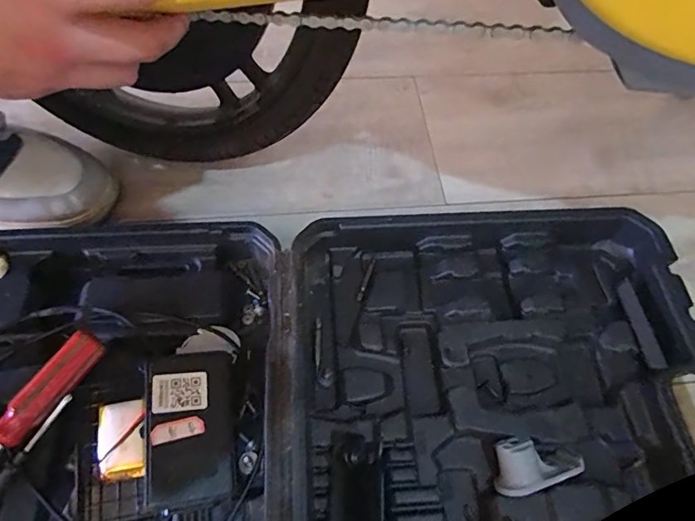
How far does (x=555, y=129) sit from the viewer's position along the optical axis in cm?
54.4

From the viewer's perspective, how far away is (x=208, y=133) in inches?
17.77

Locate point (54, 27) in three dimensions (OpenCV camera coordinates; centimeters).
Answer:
(-13.6, -10.8, 21.5)

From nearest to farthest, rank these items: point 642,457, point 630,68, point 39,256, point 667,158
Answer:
point 630,68 → point 642,457 → point 39,256 → point 667,158

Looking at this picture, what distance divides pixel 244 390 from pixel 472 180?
313 mm

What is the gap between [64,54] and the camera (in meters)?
0.229

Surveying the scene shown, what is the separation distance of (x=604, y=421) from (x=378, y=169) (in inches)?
12.32

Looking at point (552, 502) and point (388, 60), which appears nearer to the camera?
point (552, 502)

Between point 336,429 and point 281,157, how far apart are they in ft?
0.953

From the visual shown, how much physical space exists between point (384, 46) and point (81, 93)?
35.2cm

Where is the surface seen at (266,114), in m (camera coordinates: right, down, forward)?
(-0.074, -0.134, 0.423)

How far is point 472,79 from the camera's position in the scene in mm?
582

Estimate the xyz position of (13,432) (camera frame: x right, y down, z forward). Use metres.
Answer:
(-0.223, 0.115, 0.310)

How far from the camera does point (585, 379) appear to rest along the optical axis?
380mm

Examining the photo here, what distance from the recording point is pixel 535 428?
0.358 metres

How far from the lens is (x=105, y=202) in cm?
44.0

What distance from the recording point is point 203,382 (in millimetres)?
330

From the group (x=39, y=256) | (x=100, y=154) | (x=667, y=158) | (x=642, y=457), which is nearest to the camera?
(x=642, y=457)

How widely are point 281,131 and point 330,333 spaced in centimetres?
18.9

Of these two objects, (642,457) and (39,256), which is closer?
(642,457)

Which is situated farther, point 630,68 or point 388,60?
point 388,60

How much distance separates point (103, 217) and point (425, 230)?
0.300 metres

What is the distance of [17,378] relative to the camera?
345 mm
